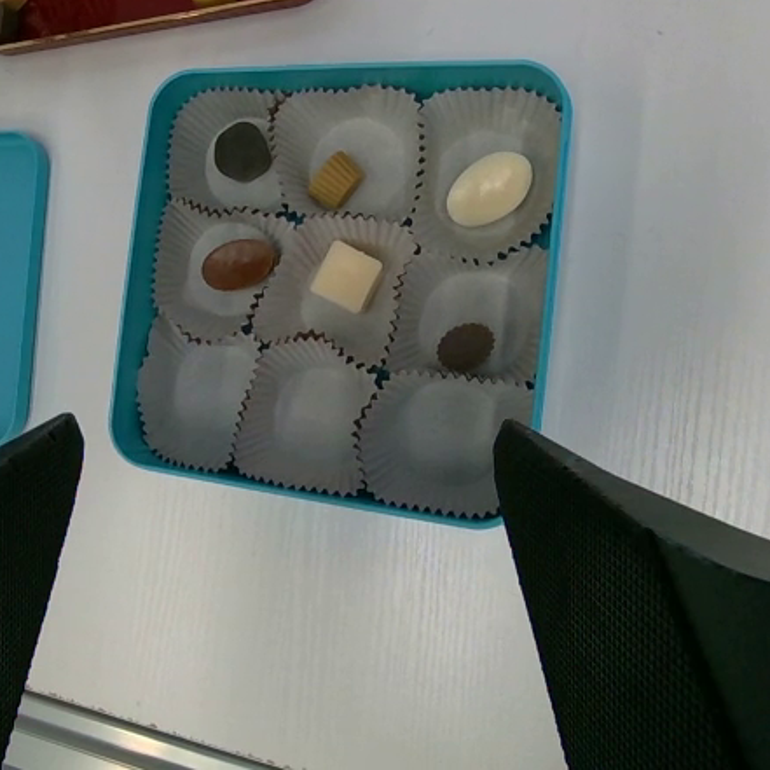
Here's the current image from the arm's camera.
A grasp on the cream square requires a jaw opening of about 2.8 centimetres.
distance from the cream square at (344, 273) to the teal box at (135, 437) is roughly 12.7 centimetres
